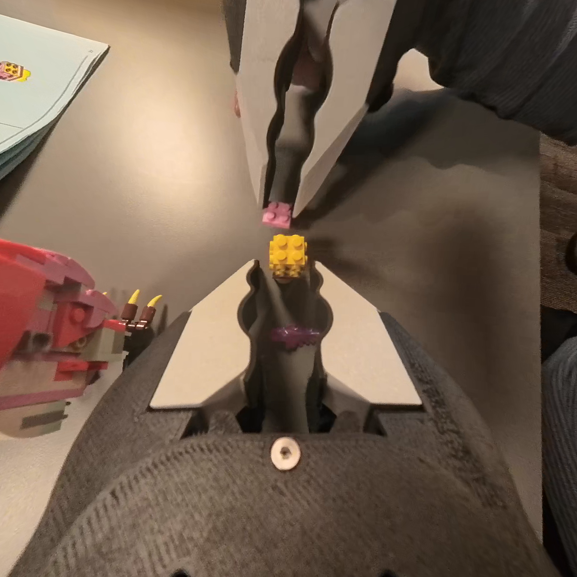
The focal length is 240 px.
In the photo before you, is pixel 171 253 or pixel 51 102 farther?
pixel 51 102

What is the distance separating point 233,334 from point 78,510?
0.166ft

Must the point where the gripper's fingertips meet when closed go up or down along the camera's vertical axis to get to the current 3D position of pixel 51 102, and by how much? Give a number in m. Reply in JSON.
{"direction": "up", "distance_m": 0.118}

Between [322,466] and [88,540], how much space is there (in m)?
0.041

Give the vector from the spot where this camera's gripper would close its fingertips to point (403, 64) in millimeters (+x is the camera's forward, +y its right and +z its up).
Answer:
(74, 107, 194)

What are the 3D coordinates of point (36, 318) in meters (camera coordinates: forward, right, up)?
(0.075, -0.078, -0.009)

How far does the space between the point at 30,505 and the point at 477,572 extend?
0.171 m

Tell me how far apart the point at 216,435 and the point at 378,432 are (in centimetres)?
4.1

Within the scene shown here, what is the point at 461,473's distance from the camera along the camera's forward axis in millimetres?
51

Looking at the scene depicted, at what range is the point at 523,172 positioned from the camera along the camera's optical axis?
7.96 inches

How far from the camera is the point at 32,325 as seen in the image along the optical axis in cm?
7.4

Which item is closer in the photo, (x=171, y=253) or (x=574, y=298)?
(x=171, y=253)

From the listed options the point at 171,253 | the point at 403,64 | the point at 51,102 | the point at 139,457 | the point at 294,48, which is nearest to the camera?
the point at 139,457

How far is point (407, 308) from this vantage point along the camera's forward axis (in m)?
0.157

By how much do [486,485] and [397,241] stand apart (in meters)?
0.147

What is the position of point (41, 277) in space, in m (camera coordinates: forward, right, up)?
(0.069, -0.070, 0.003)

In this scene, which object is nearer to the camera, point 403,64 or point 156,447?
point 156,447

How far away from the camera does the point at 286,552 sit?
0.038 metres

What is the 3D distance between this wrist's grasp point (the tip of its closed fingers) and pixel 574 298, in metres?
1.344

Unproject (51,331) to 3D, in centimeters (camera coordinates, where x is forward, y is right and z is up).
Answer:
(8.0, -7.8, -1.4)

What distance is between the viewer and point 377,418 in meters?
0.062

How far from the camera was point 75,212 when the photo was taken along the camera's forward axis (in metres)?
0.152

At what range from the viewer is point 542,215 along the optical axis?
3.402 ft

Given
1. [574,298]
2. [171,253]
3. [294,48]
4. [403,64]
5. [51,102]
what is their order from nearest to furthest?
[294,48] → [171,253] → [51,102] → [403,64] → [574,298]

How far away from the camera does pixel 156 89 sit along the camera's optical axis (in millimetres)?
188

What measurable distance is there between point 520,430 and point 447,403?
132mm

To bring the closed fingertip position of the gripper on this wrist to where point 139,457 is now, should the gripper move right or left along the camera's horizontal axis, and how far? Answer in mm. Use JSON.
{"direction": "left", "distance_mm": 33}
